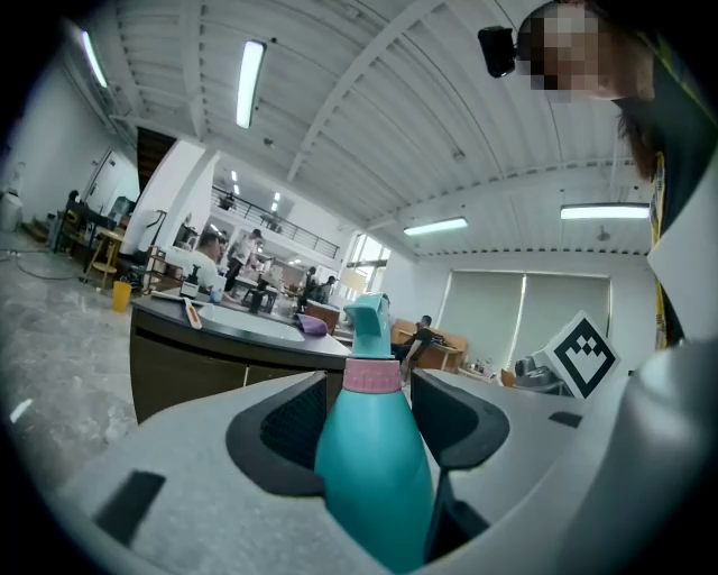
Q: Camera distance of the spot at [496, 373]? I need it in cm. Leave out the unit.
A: 259.0
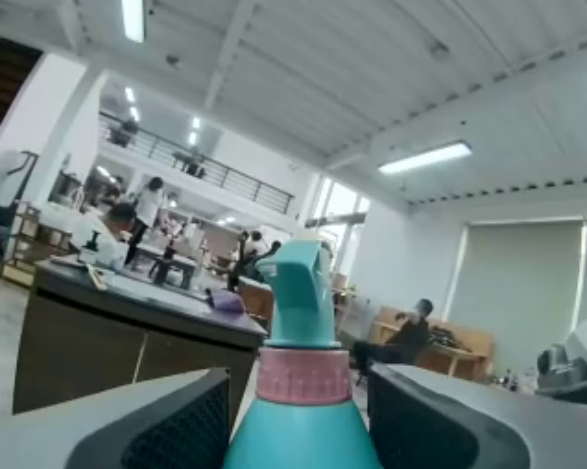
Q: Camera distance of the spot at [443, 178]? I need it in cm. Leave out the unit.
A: 359.9
